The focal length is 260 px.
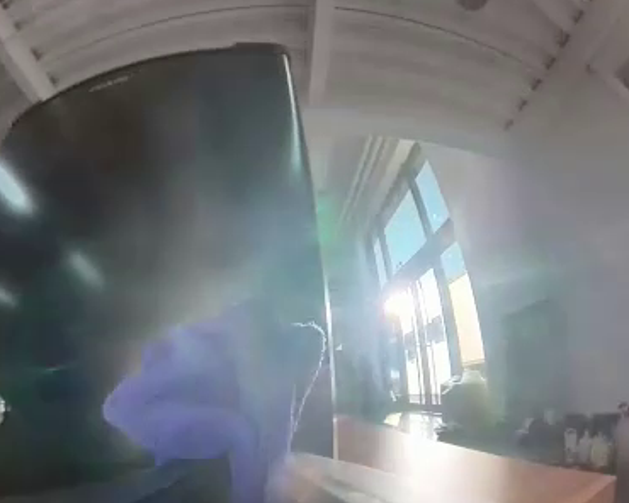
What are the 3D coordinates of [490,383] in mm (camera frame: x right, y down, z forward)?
(2037, 1297, 2435)

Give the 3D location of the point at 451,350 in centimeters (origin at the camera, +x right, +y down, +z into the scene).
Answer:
(216.0, 138.9, 365.2)

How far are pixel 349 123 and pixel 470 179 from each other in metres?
1.876

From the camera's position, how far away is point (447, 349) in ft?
12.290

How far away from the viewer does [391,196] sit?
5770mm

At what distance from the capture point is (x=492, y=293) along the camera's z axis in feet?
8.753

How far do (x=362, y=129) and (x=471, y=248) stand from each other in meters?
1.980

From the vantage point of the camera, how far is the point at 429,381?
13.287 ft

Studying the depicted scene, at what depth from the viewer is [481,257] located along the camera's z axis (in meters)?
2.872

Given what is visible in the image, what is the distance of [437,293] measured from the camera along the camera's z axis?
4175mm

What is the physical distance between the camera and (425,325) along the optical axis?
4.392 meters

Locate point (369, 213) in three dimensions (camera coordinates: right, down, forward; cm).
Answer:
(130.4, -91.9, 636.5)

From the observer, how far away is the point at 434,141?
2194 mm

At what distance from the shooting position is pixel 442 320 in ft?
13.007

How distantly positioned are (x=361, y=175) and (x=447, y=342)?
3638 mm
